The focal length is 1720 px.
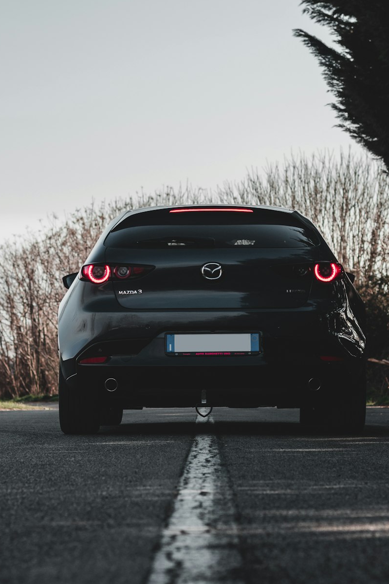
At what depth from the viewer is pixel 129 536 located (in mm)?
5642

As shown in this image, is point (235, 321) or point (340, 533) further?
point (235, 321)

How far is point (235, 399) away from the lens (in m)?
11.8

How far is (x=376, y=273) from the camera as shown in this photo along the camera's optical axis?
44.8 m

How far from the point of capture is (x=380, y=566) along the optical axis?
492 centimetres

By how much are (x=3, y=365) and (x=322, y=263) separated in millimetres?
56042

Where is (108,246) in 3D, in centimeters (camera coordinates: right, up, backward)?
(-61, 32, -1215)

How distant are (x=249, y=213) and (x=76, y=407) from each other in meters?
1.91

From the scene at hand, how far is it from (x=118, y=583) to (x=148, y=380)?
716cm

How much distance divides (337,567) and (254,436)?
7.37 metres

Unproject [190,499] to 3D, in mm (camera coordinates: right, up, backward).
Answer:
(-16, -834, -6883)

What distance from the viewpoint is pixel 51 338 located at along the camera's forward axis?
67.5 m

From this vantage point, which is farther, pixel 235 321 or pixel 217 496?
pixel 235 321

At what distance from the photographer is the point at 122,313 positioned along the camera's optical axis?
38.5ft

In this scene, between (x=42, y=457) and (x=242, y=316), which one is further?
(x=242, y=316)

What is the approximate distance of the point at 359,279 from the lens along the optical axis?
1781 inches

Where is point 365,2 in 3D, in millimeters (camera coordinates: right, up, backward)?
(2196, 3702, -22032)

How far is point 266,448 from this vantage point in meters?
10.4

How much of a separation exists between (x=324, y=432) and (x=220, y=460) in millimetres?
3795

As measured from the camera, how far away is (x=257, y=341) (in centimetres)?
1168

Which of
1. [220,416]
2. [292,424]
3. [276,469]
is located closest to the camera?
[276,469]

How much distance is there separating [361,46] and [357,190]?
24.9m

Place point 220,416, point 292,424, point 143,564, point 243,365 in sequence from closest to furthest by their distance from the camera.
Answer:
point 143,564 → point 243,365 → point 292,424 → point 220,416
